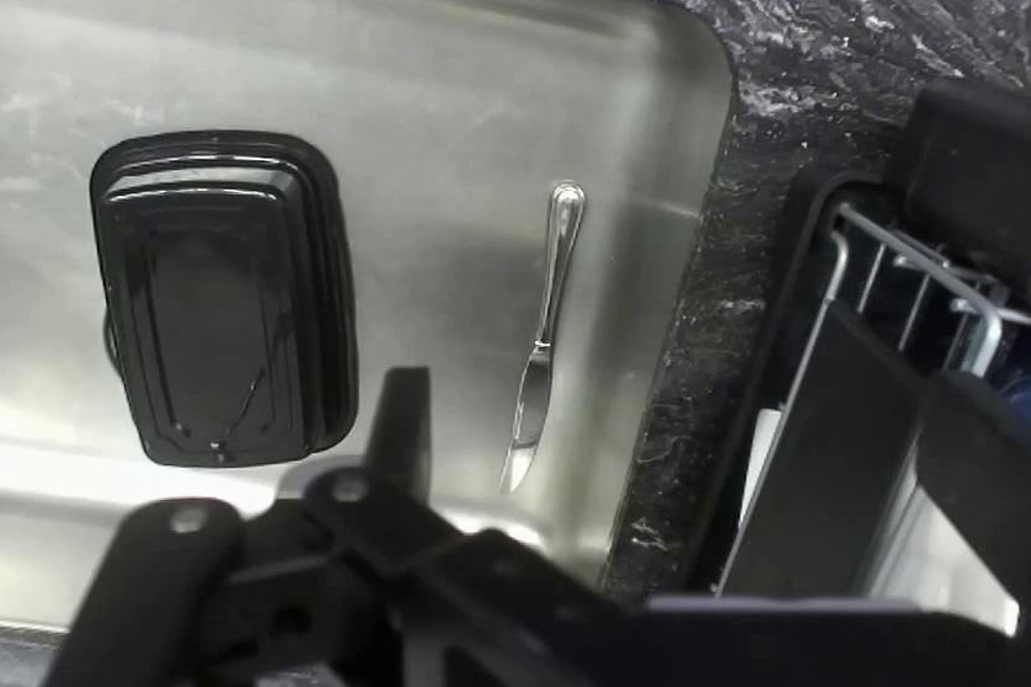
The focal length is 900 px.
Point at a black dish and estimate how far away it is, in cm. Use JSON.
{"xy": [218, 302], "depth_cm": 55.2}
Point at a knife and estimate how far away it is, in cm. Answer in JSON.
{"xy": [541, 349], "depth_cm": 60.6}
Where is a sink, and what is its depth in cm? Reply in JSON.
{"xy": [441, 79], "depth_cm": 53.0}
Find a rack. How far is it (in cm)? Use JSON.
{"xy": [933, 267], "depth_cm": 29.5}
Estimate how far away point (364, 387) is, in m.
0.615
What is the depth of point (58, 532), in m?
0.611
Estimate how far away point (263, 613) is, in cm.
11.2
